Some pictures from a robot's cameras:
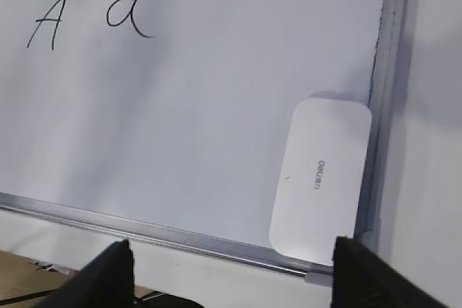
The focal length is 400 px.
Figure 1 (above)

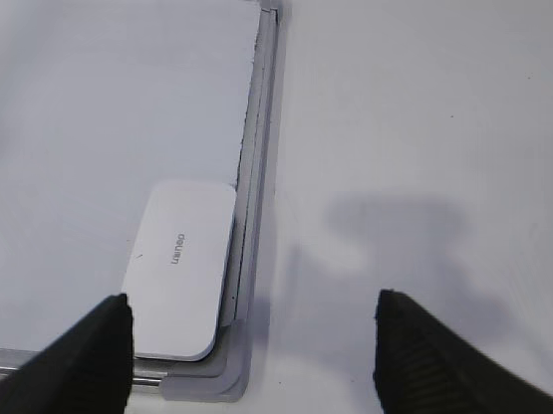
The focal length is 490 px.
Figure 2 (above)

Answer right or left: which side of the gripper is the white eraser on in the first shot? Right.
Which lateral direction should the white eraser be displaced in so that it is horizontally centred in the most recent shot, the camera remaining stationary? Right.
